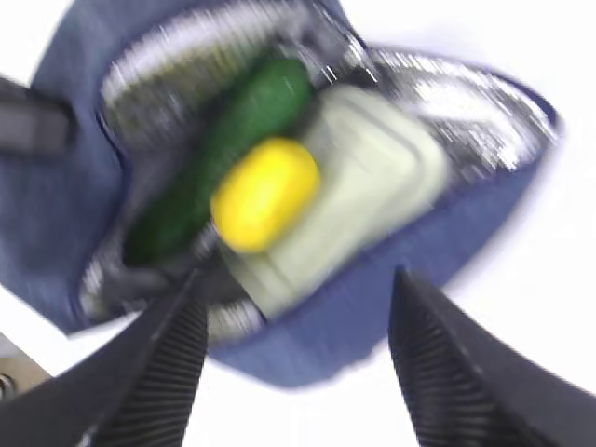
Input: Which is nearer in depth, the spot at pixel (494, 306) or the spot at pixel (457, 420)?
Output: the spot at pixel (457, 420)
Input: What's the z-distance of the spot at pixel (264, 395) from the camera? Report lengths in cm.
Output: 35.3 cm
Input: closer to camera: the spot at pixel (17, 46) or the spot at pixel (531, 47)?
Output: the spot at pixel (531, 47)
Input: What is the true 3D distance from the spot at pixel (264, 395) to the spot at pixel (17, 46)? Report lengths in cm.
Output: 40.2 cm
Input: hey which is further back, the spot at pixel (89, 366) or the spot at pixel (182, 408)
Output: the spot at pixel (182, 408)
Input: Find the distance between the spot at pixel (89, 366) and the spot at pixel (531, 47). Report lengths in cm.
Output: 32.1 cm
